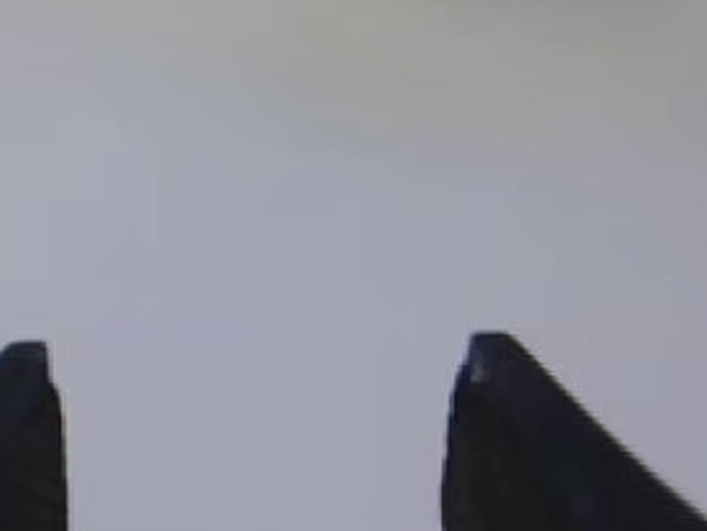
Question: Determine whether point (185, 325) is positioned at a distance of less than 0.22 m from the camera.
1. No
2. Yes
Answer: 1

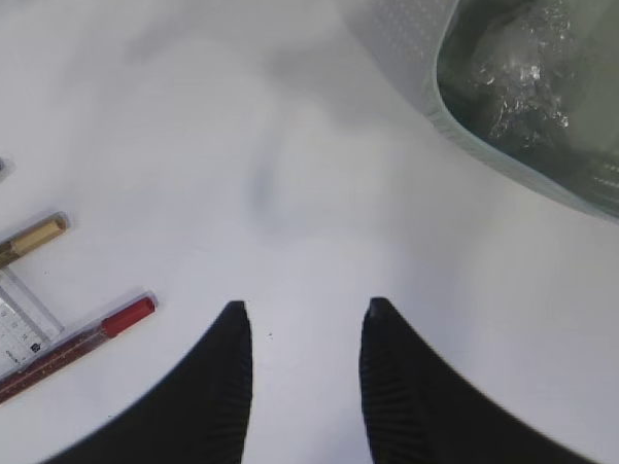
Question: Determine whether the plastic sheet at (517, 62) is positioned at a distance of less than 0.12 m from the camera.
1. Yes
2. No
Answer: 2

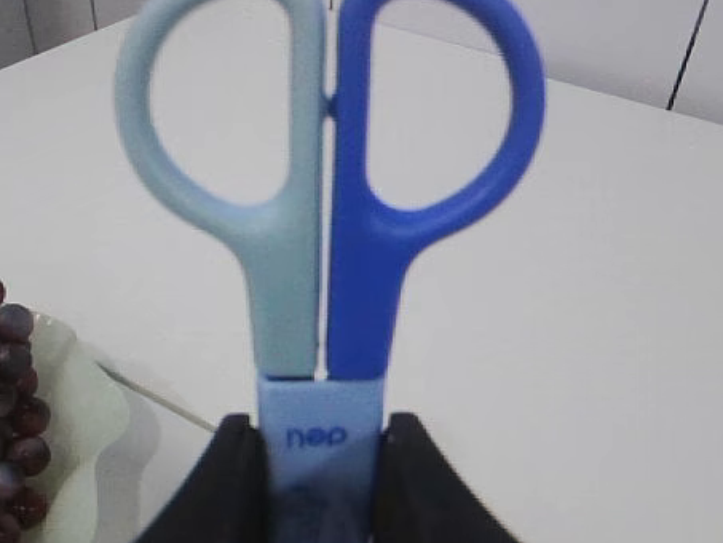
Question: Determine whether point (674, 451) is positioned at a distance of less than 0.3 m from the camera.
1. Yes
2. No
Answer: 2

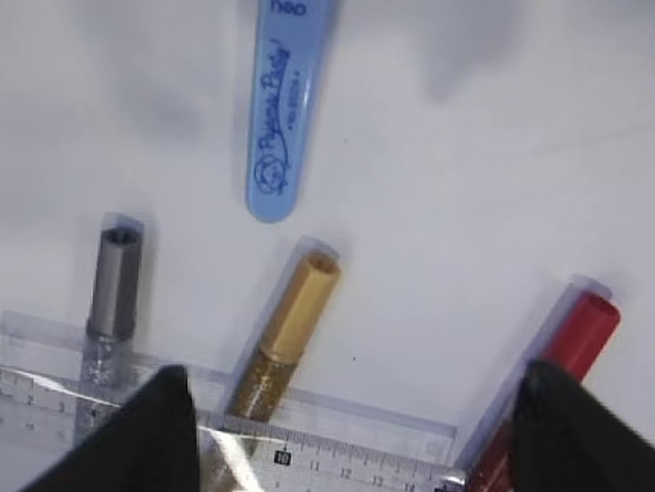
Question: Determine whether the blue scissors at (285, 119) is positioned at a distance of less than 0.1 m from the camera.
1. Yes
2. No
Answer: 2

